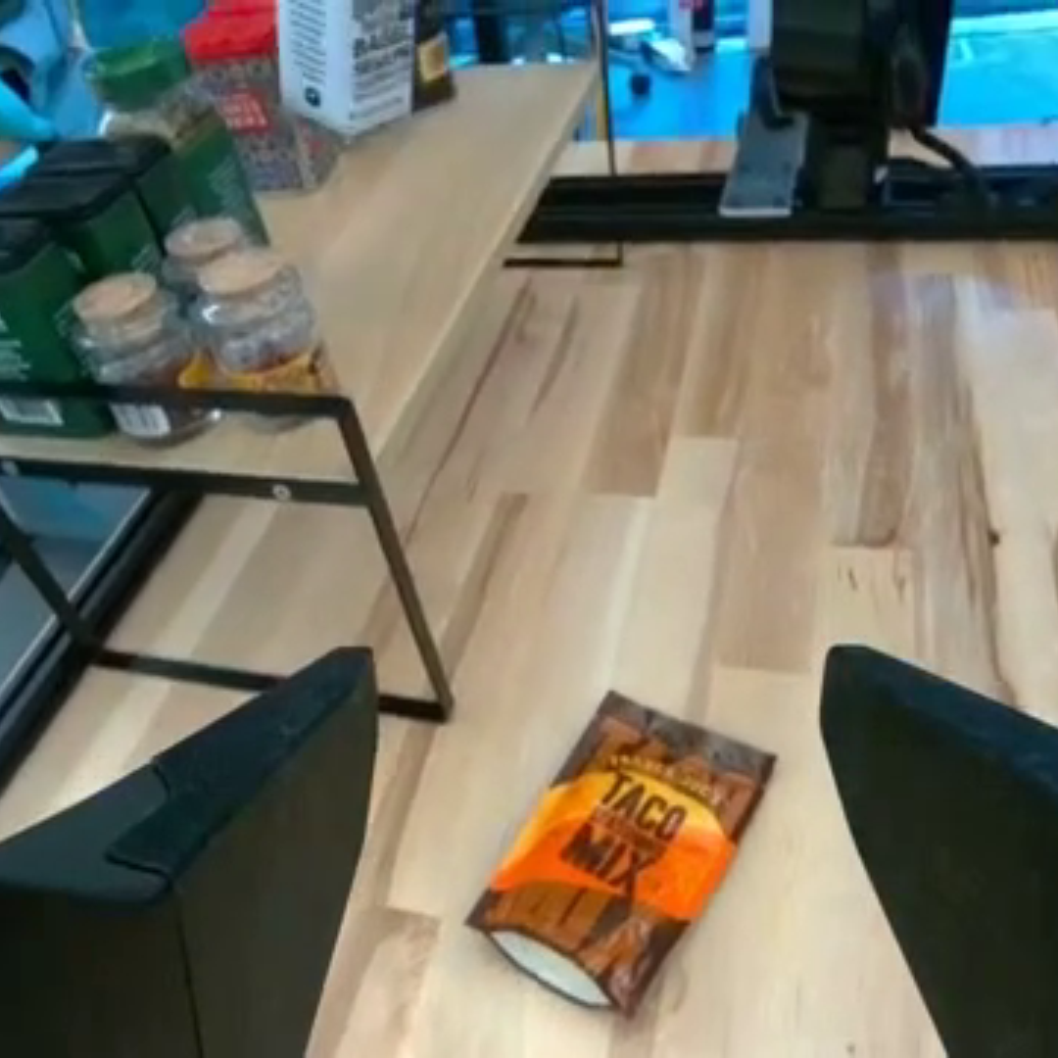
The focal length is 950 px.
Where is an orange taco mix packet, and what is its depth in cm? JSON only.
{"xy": [621, 847], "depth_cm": 37.0}
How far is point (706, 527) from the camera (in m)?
0.51
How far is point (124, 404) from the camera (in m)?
0.35
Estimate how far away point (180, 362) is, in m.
0.36
